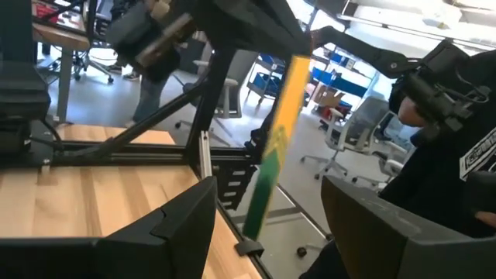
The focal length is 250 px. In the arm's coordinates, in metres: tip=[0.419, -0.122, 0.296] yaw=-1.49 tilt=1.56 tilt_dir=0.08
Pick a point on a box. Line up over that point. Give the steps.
Box: at (273, 147)
Where the gripper would land: below the image
Gap right in the image ~ 0.000 m
Gap up in the image ~ 0.030 m
Image right, in the arm's axes = (cos(yaw), sin(yaw)) = (cos(-1.49), sin(-1.49)) = (0.081, -0.997)
Image up, in the arm's axes = (-sin(yaw), cos(yaw)) = (0.997, 0.081)
Move = gap right * image right + gap up * image up = 0.000 * (0.081, -0.997) + 0.030 * (0.997, 0.081) = (0.030, 0.002) m
Target = tip + move = (0.419, -0.122) + (0.030, 0.002) = (0.449, -0.120) m
Length of the move = sqrt(0.030**2 + 0.002**2) = 0.030 m
Already lined up (within 0.02 m)? 0.030 >= 0.02, so no
